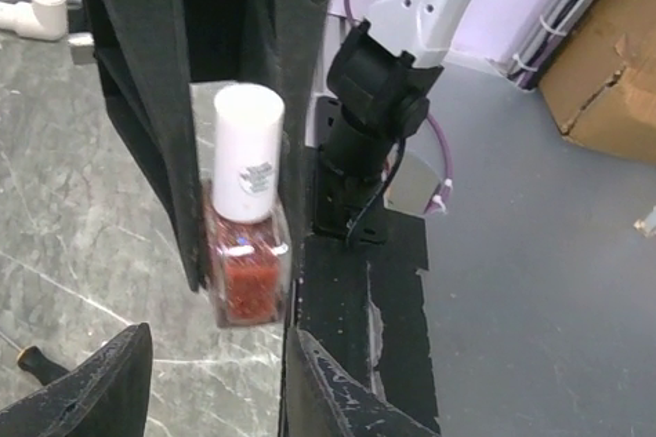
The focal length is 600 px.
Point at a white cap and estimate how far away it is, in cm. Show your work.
Location: (250, 108)
Endpoints: (245, 222), (249, 85)
Size in the image = sqrt((249 - 245)^2 + (222 - 85)^2) = 137 px
Real size: about 3.3 cm
Depth = focal length * real size / size in the image = 600 * 3.3 / 137 = 14.5 cm
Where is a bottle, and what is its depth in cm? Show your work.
Location: (242, 206)
Endpoints: (204, 207), (277, 203)
Size in the image = sqrt((277 - 204)^2 + (207 - 203)^2) = 73 px
Real size: about 1.9 cm
Depth = focal length * real size / size in the image = 600 * 1.9 / 73 = 15.6 cm
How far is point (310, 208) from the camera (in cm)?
56.1
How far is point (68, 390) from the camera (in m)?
0.096
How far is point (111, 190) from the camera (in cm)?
52.8
